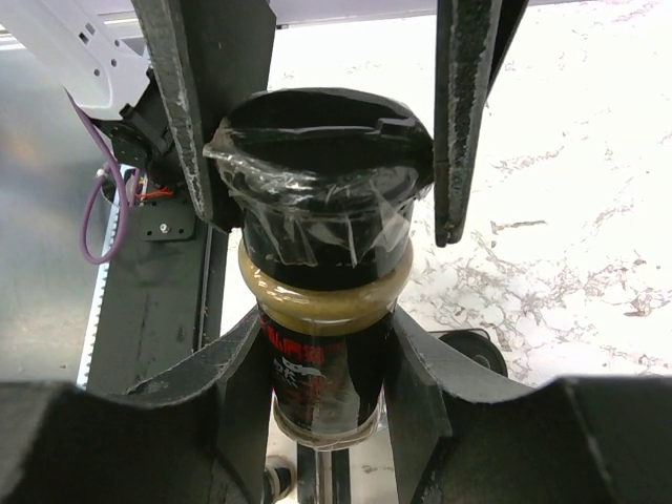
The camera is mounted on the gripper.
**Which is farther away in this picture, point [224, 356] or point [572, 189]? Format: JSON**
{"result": "point [572, 189]"}

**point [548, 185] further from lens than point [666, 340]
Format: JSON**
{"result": true}

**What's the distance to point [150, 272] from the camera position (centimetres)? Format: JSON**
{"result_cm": 48.2}

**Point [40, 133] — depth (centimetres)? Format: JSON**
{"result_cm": 58.3}

